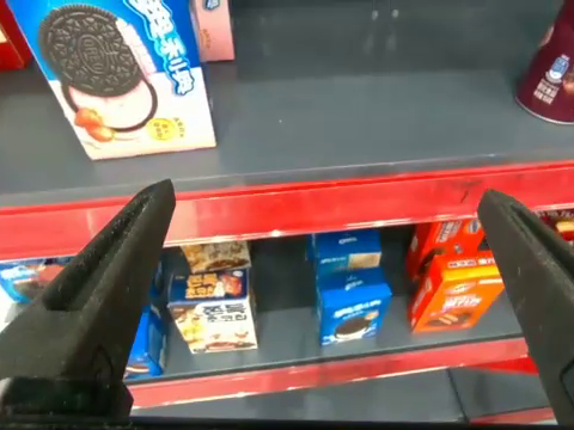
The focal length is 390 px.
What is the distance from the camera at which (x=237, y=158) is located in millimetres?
285

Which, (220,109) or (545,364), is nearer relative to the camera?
(545,364)

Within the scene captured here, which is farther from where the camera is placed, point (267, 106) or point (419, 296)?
point (419, 296)

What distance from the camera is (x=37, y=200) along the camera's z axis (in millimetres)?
268

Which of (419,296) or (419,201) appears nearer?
(419,201)

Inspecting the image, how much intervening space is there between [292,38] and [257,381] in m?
0.487

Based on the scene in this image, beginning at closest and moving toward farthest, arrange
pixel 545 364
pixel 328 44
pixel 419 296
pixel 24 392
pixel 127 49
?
pixel 24 392
pixel 545 364
pixel 127 49
pixel 328 44
pixel 419 296

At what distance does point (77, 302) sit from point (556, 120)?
1.185 feet

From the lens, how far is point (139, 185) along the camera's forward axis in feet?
0.887

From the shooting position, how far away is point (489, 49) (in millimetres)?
390

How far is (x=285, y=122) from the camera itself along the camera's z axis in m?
0.313

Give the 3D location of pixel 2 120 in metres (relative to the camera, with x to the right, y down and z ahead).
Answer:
(-0.226, -0.076, 0.317)

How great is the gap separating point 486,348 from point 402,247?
210mm

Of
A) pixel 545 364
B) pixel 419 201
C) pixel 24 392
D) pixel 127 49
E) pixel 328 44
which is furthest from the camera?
pixel 328 44

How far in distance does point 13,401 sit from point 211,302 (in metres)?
0.454

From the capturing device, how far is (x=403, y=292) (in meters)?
0.664

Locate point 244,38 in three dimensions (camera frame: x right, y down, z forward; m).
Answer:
(-0.042, -0.176, 0.396)

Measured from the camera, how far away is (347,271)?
561 millimetres

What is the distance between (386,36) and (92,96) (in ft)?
0.960

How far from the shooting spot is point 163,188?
0.393 feet

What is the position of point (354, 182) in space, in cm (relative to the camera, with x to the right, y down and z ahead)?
(4.7, -2.3, 27.7)

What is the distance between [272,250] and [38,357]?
645 millimetres

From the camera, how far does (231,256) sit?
635mm
